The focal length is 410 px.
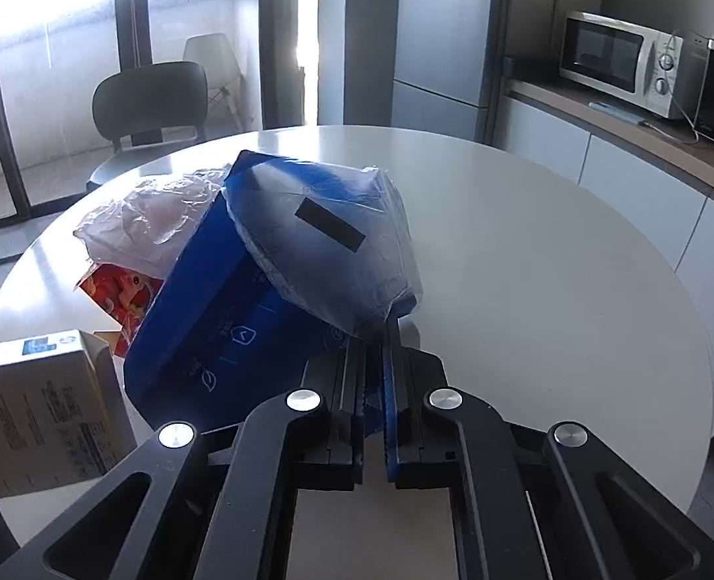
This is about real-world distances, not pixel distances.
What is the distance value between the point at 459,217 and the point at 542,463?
16.42 inches

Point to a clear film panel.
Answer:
(334, 263)

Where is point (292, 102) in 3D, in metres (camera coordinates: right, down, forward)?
(-0.362, -1.017, 2.041)

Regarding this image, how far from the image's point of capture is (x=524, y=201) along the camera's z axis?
496mm

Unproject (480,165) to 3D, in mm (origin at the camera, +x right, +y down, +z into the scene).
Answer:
(189, -185, 577)

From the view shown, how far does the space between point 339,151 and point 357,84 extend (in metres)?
1.225

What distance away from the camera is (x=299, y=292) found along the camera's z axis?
0.374ft

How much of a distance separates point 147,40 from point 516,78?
1.670 metres

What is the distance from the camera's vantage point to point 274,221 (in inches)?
4.45

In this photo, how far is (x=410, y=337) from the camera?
0.321 meters

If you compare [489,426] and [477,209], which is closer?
[489,426]

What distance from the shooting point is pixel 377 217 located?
11.5 centimetres

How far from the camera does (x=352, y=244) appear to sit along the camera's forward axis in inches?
4.43

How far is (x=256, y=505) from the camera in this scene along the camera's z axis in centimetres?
5.9

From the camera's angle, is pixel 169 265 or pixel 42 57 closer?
pixel 169 265

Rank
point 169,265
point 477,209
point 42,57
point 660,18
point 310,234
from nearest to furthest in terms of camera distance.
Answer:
point 310,234
point 169,265
point 477,209
point 660,18
point 42,57

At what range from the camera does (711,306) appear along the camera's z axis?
717 millimetres

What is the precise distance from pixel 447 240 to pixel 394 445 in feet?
1.192
